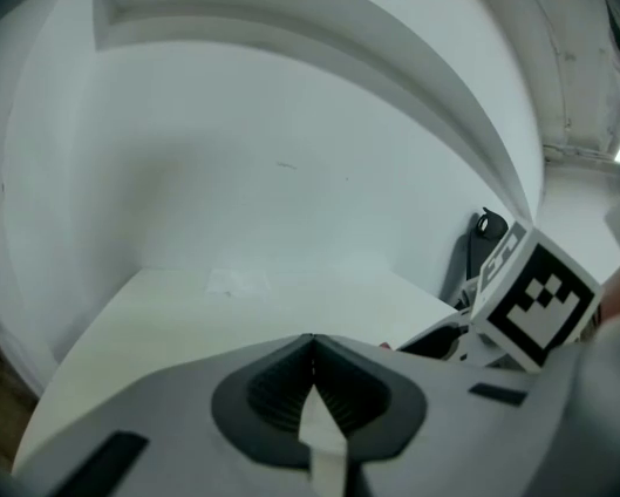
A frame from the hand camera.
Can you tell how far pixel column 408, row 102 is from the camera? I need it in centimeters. 44.2
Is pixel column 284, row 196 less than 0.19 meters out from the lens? Nope
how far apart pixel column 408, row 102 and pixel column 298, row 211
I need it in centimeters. 53.3
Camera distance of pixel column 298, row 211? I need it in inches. 17.2
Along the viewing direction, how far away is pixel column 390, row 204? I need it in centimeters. 53.4
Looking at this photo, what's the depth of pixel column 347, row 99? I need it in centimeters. 38.3
